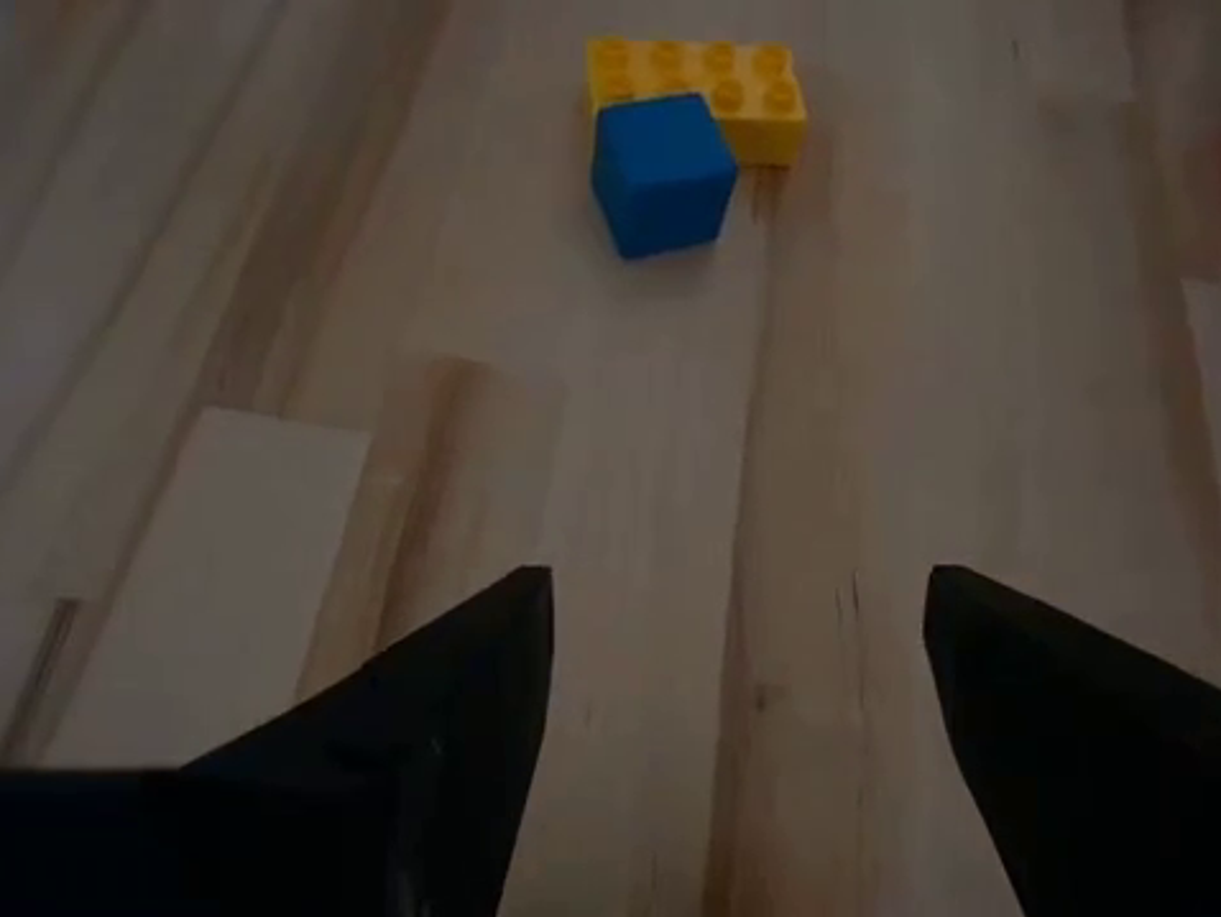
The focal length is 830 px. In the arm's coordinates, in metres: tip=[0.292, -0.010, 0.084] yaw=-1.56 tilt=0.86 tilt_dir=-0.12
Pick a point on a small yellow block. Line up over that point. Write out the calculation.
Small yellow block: pixel (739, 75)
Going straight down, the gripper lands at: (663, 737)
Error right in the picture ≈ 0.016 m
Error up in the picture ≈ 0.185 m
Picture right, in the arm's axes = (cos(yaw), sin(yaw)) = (cos(-1.56), sin(-1.56)) = (0.011, -1.000)
Picture up, in the arm's axes = (-sin(yaw), cos(yaw)) = (1.000, 0.011)
Move = error right × picture right + error up × picture up = 0.016 × (0.011, -1.000) + 0.185 × (1.000, 0.011) = (0.185, -0.014) m
Target = tip + move = (0.292, -0.010) + (0.185, -0.014) = (0.477, -0.024) m
Length of the move = √(0.185² + (-0.014)²) = 0.186 m
Lined up already (within 0.02 m)? 0.186 ≥ 0.02, so no
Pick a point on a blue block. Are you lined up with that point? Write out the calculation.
Blue block: pixel (660, 167)
Going straight down, the gripper lands at: (663, 737)
Error right in the picture ≈ -0.008 m
Error up in the picture ≈ 0.135 m
Picture right, in the arm's axes = (cos(yaw), sin(yaw)) = (cos(-1.56), sin(-1.56)) = (0.011, -1.000)
Picture up, in the arm's axes = (-sin(yaw), cos(yaw)) = (1.000, 0.011)
Move = error right × picture right + error up × picture up = -0.008 × (0.011, -1.000) + 0.135 × (1.000, 0.011) = (0.135, 0.009) m
Target = tip + move = (0.292, -0.010) + (0.135, 0.009) = (0.427, -0.001) m
Length of the move = √(0.135² + 0.009²) = 0.135 m
Lined up (within 0.02 m)? 0.135 ≥ 0.02, so no
